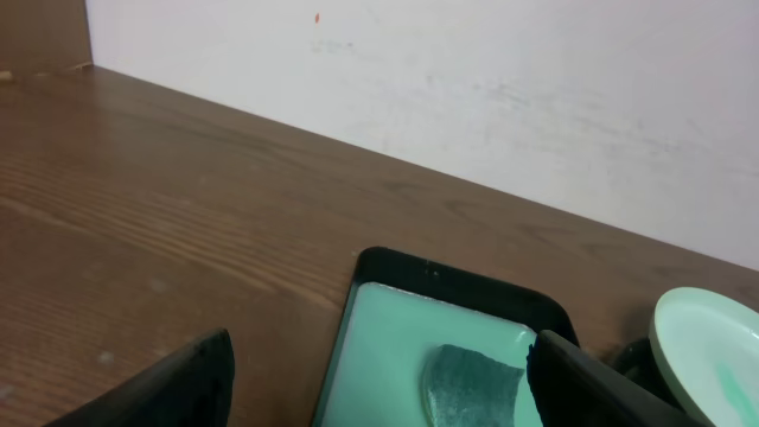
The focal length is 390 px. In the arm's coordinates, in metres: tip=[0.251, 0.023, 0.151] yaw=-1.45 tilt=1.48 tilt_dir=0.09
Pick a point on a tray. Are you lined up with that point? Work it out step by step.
Tray: at (391, 344)
Where the gripper would land if lowered straight down: below the picture
Gap right in the picture ≈ 0.051 m
Gap up in the picture ≈ 0.137 m
Picture right, in the arm's axes = (cos(yaw), sin(yaw)) = (cos(-1.45), sin(-1.45)) = (0.121, -0.993)
Picture up, in the arm's axes = (-sin(yaw), cos(yaw)) = (0.993, 0.121)
Move = gap right × picture right + gap up × picture up = 0.051 × (0.121, -0.993) + 0.137 × (0.993, 0.121) = (0.142, -0.034) m
New position = tip + move = (0.251, 0.023) + (0.142, -0.034) = (0.393, -0.011) m
Distance to move = √(0.142² + (-0.034)²) = 0.146 m
Lined up (within 0.02 m)? 0.146 ≥ 0.02, so no
